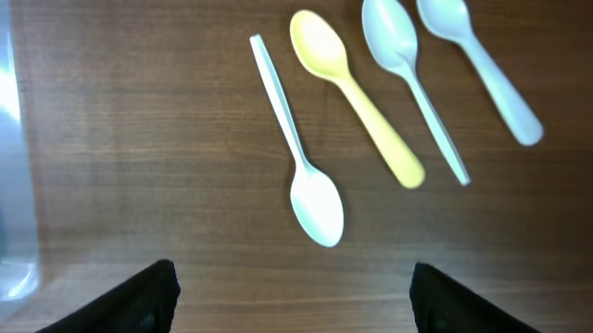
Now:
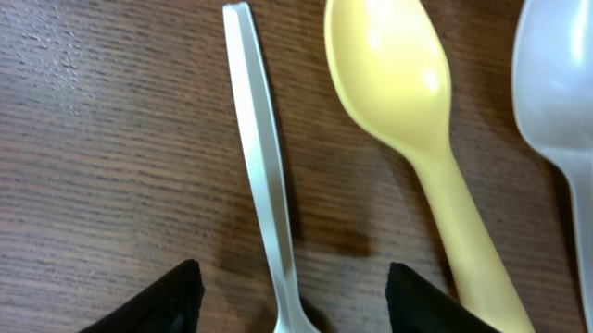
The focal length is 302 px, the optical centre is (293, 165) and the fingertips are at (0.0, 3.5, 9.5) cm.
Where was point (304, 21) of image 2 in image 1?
[283, 37]
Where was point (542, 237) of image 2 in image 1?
[407, 110]
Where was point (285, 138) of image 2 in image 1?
[284, 86]
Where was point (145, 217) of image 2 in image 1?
[229, 133]
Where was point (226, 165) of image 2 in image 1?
[262, 103]
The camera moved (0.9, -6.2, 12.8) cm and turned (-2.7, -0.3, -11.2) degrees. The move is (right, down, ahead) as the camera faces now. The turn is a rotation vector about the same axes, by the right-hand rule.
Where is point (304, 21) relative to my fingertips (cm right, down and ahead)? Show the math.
In image 1: (283, 37)
Lens distortion: small
Corrected for the turn = (283, 37) rotated by (2.7, 0.3, 11.2) degrees = (311, 21)
Parallax in x = 311 - 304 = 7 px, too small to triangulate
Depth ≈ 9.3 cm
Right of the camera = (x - centre x) × depth / focal length = (304 - 293) × 9.3 / 302 = 0.3 cm
Down from the camera = (y - centre y) × depth / focal length = (21 - 165) × 9.3 / 302 = -4.4 cm
Offset = (right, down, depth) - fingertips = (0.3, -4.4, 9.3) - (0.0, 3.5, 9.5) = (0.3, -7.9, -0.2) cm
Between the fingers? no
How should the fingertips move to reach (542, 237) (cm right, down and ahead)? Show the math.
In image 1: (407, 110)
Lens distortion: small
Corrected for the turn = (407, 110) rotated by (2.7, 0.3, 11.2) degrees = (420, 119)
Parallax in x = 420 - 542 = -122 px
Pixels from centre = 420 - 293 = 127 px
Depth = (focal length × move right - pixels from centre × move ahead) / parallax = (302 × 0.9 - 127 × 12.8) / (-122) = (271.8 - 1625.6) / (-122) = -1353.8 / (-122) = 11.1 cm
Right of the camera ≈ 9.3 cm
Down from the camera ≈ 2.7 cm
Offset = (right, down, depth) - fingertips = (9.3, 2.7, 11.1) - (0.0, 3.5, 9.5) = (9.3, -0.8, 1.6) cm
Between the fingers? no
